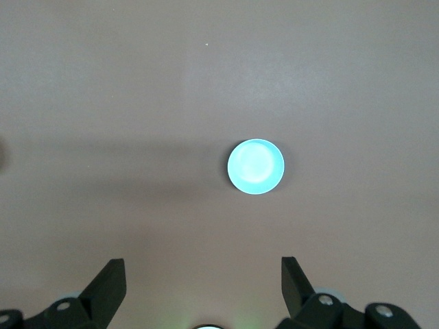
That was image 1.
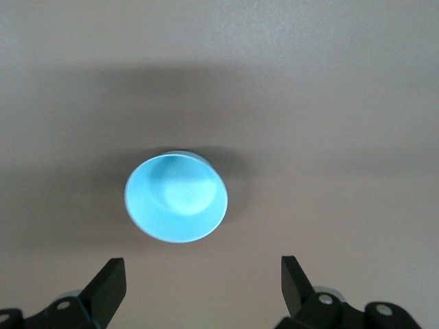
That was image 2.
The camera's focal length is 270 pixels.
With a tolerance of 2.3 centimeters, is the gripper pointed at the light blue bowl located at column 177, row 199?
No
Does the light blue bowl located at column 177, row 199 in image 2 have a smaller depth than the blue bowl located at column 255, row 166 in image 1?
Yes
